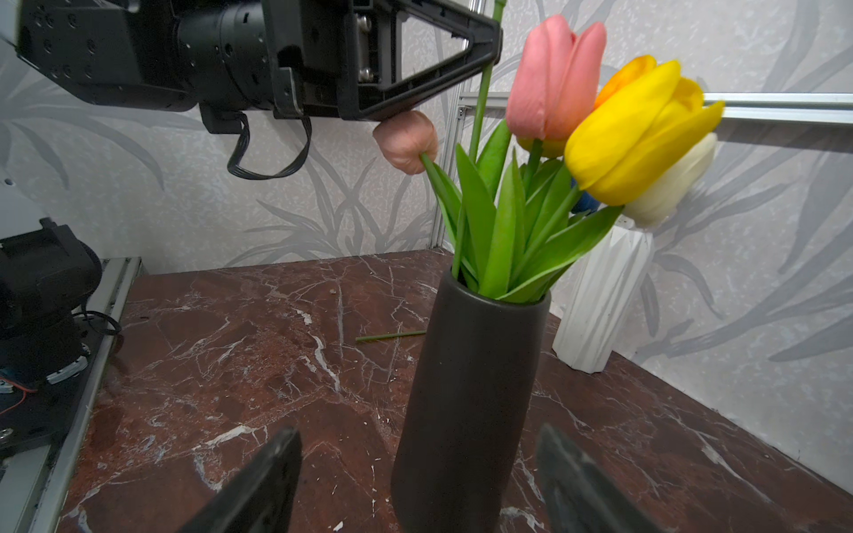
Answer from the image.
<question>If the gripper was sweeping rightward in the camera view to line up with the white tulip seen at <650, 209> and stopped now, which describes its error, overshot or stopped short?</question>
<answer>Stopped short</answer>
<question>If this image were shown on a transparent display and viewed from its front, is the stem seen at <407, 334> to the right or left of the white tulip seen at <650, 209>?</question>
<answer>Left</answer>
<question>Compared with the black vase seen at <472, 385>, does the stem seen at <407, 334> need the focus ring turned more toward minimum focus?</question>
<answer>No</answer>
